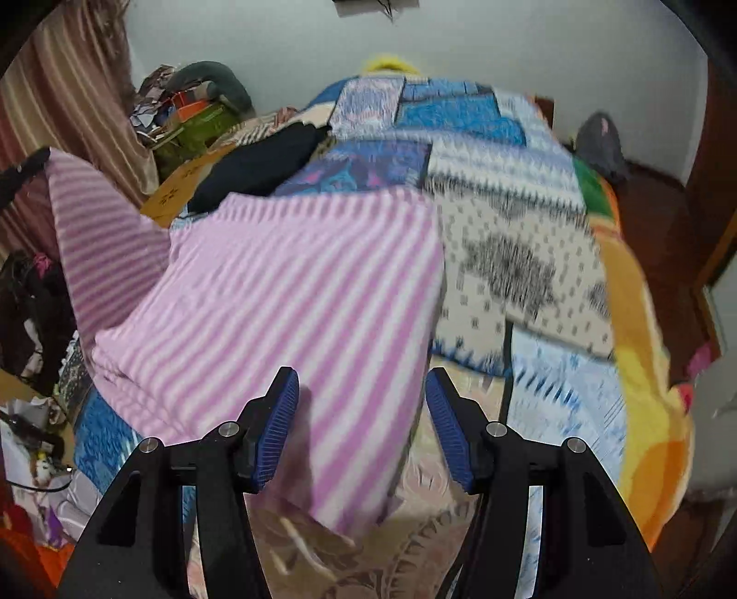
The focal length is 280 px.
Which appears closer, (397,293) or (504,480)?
(504,480)

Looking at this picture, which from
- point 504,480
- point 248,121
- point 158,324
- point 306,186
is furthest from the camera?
point 248,121

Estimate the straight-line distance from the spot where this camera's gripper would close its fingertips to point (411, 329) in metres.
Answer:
0.040

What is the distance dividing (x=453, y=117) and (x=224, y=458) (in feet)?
1.765

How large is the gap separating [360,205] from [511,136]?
320 millimetres

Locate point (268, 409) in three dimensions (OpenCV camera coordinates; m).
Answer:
(-0.031, 0.035, 0.087)

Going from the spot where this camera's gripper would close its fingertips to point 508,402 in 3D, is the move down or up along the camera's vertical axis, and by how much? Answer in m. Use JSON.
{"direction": "down", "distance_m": 0.022}

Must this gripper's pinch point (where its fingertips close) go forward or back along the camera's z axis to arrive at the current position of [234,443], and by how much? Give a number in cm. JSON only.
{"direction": "back", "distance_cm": 6.0}

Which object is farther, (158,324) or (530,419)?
(158,324)

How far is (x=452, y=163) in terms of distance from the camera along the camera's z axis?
33.2cm

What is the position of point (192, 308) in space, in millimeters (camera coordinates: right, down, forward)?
(-121, 2, 181)

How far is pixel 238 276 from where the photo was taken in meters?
0.197

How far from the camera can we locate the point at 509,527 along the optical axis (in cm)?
4.0

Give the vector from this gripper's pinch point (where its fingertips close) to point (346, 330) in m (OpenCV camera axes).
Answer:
(-0.008, -0.023, 0.021)

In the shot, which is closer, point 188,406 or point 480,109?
point 188,406

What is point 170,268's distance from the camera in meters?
0.214

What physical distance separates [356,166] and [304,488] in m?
0.366

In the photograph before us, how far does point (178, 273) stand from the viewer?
21.0cm

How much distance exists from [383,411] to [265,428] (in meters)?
0.060

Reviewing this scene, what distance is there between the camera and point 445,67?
103.7 cm

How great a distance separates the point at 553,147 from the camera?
1.054 ft

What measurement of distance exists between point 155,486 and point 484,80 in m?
1.717

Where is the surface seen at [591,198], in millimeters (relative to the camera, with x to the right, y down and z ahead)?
(333, -154, 286)

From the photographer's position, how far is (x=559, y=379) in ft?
0.533

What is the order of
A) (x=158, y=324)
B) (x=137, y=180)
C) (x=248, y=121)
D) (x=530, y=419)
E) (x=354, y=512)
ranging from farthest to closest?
(x=137, y=180) > (x=248, y=121) > (x=158, y=324) > (x=530, y=419) > (x=354, y=512)

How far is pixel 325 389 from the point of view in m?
0.127

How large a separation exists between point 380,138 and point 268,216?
0.771 feet
